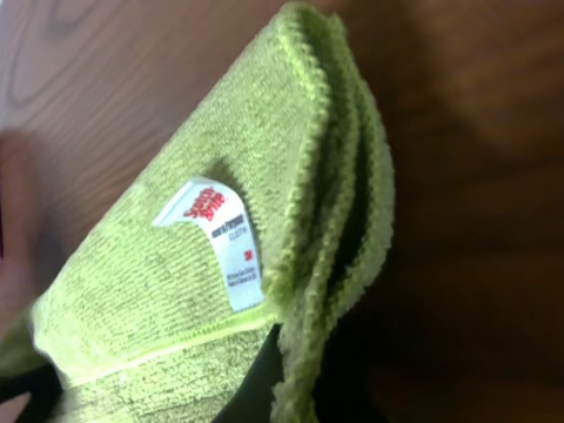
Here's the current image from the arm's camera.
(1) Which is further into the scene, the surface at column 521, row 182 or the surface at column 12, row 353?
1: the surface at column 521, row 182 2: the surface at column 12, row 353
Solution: 2
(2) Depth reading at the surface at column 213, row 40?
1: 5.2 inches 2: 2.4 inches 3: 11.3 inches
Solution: 1
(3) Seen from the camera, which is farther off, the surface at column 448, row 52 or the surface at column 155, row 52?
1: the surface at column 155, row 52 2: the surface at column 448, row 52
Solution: 1
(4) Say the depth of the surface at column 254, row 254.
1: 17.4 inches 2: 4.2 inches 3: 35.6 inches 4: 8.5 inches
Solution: 2
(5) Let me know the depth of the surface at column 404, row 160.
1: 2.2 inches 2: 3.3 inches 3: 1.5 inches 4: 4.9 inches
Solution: 2
